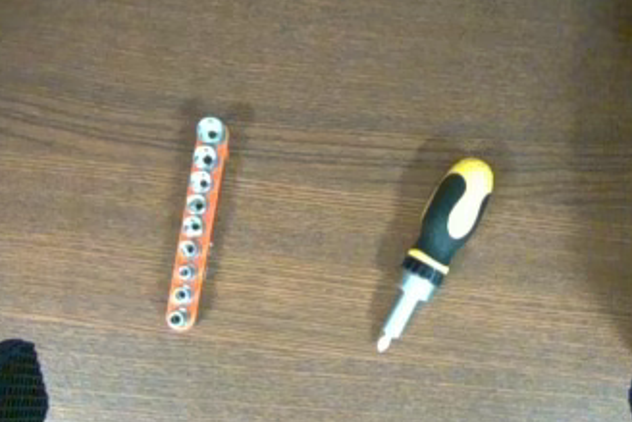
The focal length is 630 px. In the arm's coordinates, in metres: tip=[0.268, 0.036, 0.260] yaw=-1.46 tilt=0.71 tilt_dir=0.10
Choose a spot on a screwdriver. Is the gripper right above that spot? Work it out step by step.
Screwdriver: pixel (453, 209)
Spot straight below the gripper: (332, 330)
Offset right in the image ≈ 0.065 m
Offset up in the image ≈ 0.065 m
Image right, in the arm's axes = (cos(yaw), sin(yaw)) = (cos(-1.46), sin(-1.46)) = (0.111, -0.994)
Image up, in the arm's axes = (-sin(yaw), cos(yaw)) = (0.994, 0.111)
Move = offset right × image right + offset up × image up = 0.065 × (0.111, -0.994) + 0.065 × (0.994, 0.111) = (0.072, -0.057) m
Goal = tip + move = (0.268, 0.036) + (0.072, -0.057) = (0.340, -0.021) m
Distance to move = √(0.072² + (-0.057)²) = 0.092 m
Lined up (within 0.02 m)? 0.092 ≥ 0.02, so no
